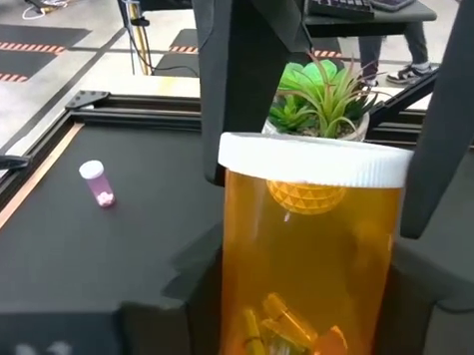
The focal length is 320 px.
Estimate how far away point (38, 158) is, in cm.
47.7
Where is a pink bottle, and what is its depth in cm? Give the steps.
Pixel: (92, 170)
Endpoints: (87, 162), (109, 206)
Span in pixels = √((109 − 87)² + (206 − 162)²) = 49 px
Actual span ≈ 6.5 cm
Distance from the camera = focal length × actual span ÷ span in pixels = 320 × 6.5 ÷ 49 = 42.4 cm
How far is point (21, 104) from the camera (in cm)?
205.2
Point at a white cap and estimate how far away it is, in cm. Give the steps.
Pixel: (273, 157)
Endpoints: (219, 151), (406, 170)
Span in pixels = √((406 − 219)² + (170 − 151)²) = 188 px
Actual span ≈ 3.7 cm
Distance from the camera = focal length × actual span ÷ span in pixels = 320 × 3.7 ÷ 188 = 6.3 cm
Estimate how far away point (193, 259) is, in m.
0.076
